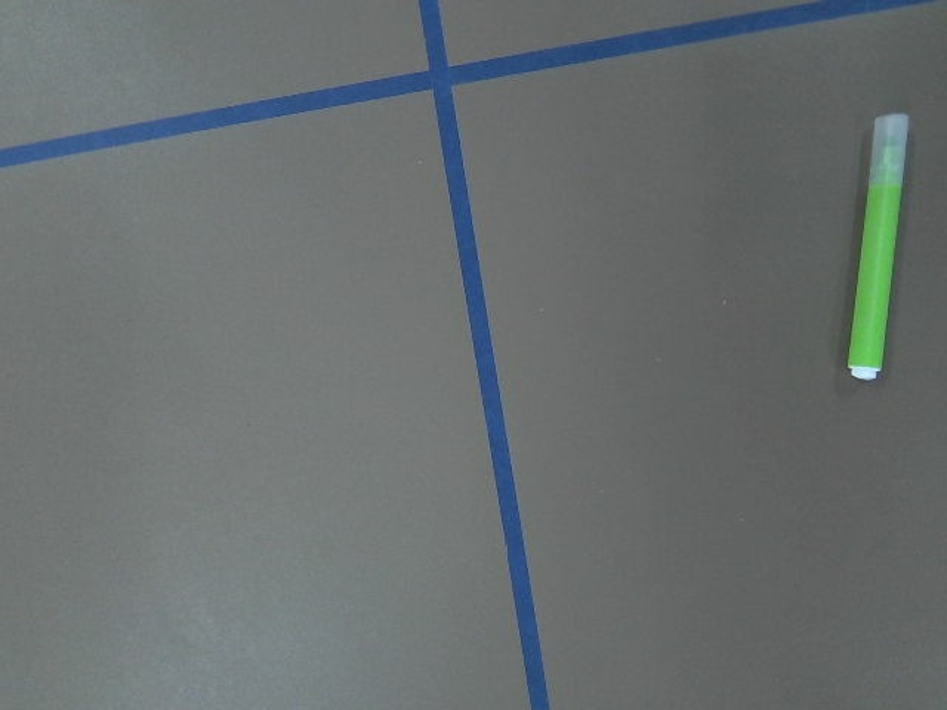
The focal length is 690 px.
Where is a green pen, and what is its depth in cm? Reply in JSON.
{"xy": [879, 265], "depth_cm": 34.9}
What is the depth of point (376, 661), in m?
0.388
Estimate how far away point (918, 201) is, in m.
0.359
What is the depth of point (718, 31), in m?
0.359
